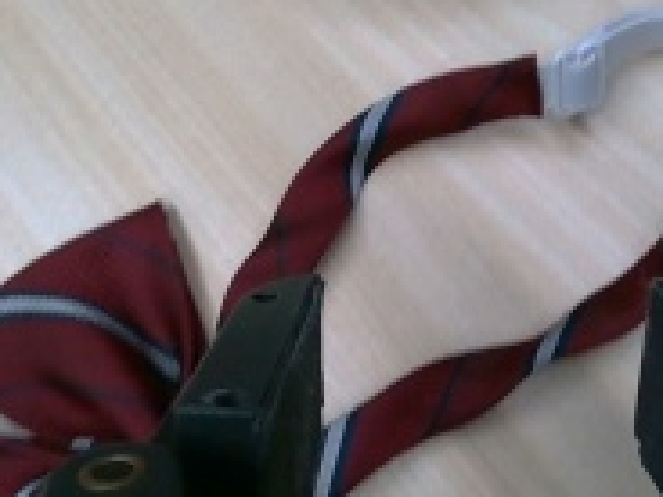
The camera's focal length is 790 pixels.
Roughly how much farther back than the point at 221,401 is the point at 102,351?

9 centimetres

